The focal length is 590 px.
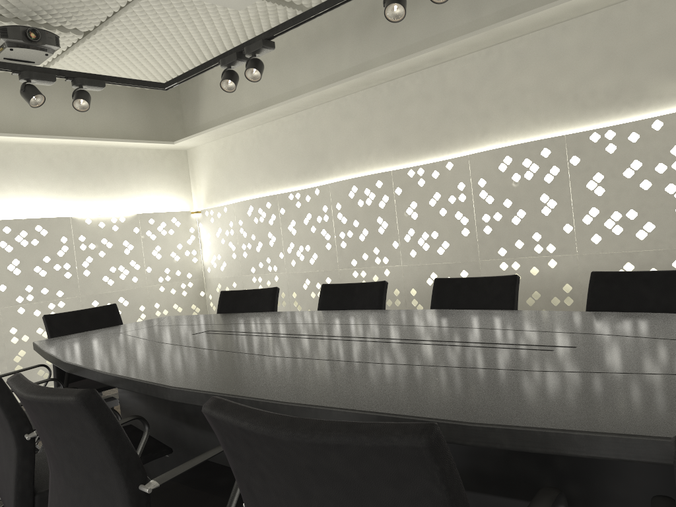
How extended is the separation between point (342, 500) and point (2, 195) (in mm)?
4623

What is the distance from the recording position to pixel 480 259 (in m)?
3.58

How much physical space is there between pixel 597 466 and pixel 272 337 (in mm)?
1242

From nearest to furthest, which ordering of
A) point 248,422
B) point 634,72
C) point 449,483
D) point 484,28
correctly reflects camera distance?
point 449,483
point 248,422
point 634,72
point 484,28

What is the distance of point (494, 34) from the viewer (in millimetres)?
3263

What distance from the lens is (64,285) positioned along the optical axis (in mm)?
4691

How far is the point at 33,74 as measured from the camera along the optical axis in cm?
314

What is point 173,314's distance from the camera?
5374mm

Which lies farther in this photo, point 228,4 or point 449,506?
point 228,4

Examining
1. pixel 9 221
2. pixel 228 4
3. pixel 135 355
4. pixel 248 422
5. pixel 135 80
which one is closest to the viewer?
pixel 248 422

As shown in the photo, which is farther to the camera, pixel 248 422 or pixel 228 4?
pixel 228 4

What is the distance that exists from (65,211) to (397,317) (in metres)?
3.64

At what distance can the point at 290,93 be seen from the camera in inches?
184

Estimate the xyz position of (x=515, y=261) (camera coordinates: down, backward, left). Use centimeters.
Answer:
(5, -350, -106)

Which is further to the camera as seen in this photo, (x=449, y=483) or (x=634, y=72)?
(x=634, y=72)

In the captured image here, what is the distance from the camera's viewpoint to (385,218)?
13.3 ft

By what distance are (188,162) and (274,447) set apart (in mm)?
5262

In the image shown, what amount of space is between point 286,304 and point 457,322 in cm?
297

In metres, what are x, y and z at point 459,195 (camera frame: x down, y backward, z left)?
(-0.36, -3.64, -0.76)

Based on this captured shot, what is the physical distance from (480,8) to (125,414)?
2.98m

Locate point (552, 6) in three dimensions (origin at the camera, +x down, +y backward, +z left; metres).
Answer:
(-1.24, -2.94, -1.07)

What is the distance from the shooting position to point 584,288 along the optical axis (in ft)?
10.4

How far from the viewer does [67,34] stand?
3.77 meters
